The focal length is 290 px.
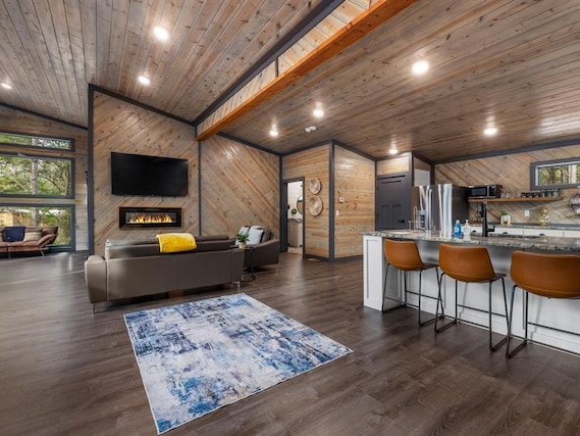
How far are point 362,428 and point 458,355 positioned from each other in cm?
130

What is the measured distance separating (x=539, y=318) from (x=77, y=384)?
12.5 feet

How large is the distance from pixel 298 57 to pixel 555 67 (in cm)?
298

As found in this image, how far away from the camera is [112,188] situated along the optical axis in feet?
20.2

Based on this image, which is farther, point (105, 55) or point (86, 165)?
point (86, 165)

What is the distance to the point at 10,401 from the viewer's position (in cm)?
185

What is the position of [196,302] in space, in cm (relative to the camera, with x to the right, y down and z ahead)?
(-125, 113, 384)

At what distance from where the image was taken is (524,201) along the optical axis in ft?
19.5

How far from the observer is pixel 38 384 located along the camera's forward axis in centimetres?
203

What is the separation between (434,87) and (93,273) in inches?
199

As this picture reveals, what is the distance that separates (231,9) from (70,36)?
2733mm

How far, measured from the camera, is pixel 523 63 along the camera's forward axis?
3308 millimetres

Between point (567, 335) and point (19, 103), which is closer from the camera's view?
point (567, 335)

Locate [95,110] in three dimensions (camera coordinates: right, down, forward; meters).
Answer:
(-4.01, -2.21, 5.96)

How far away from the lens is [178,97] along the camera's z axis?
5.81 meters

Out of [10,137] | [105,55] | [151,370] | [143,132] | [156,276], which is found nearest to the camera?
[151,370]

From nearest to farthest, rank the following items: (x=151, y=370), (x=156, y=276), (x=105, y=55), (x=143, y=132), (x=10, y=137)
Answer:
1. (x=151, y=370)
2. (x=156, y=276)
3. (x=105, y=55)
4. (x=143, y=132)
5. (x=10, y=137)

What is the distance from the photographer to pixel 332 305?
369 cm

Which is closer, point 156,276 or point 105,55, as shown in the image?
point 156,276

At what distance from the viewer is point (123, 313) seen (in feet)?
11.2

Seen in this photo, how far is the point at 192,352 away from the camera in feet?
8.11

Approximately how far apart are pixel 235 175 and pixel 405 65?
5.08 meters

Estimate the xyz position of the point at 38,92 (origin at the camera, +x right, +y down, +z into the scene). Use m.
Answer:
(-5.68, -2.83, 6.54)
